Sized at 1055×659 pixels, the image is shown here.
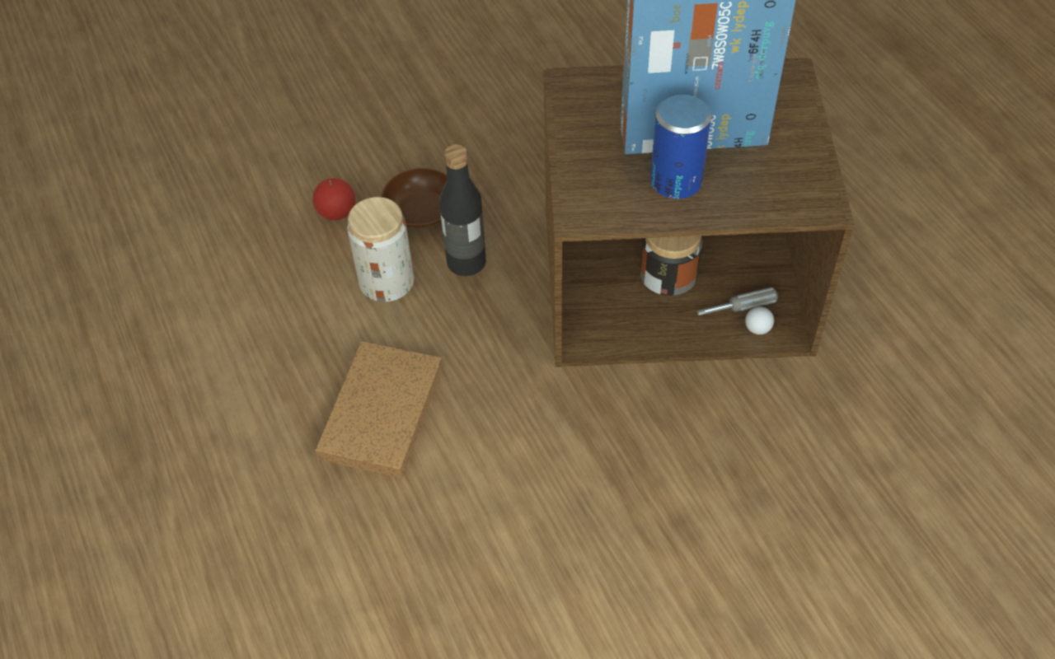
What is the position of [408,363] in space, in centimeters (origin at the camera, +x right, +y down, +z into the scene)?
(-16.6, 4.8, 169.5)

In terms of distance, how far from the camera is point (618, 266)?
181.2cm

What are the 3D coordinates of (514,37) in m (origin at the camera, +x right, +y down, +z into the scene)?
(-0.023, -0.515, 2.137)

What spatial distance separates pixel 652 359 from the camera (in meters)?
1.711

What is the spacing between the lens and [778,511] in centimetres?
157.4

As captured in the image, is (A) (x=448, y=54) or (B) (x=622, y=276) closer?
(B) (x=622, y=276)

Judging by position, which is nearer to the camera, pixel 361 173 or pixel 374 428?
pixel 374 428

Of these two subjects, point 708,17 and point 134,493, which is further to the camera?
point 134,493

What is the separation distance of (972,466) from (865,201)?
0.479 meters

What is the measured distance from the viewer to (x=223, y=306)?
5.891 feet

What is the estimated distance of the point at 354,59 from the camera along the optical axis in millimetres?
2112

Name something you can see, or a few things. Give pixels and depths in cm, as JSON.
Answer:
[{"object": "screwdriver", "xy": [746, 301], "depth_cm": 174.0}]

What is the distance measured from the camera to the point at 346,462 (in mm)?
1620

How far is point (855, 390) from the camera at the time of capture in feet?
5.519

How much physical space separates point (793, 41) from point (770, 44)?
28.24 inches

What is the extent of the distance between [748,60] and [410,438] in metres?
0.653

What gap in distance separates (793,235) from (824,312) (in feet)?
0.627

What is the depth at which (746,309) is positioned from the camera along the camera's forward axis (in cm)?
174.7
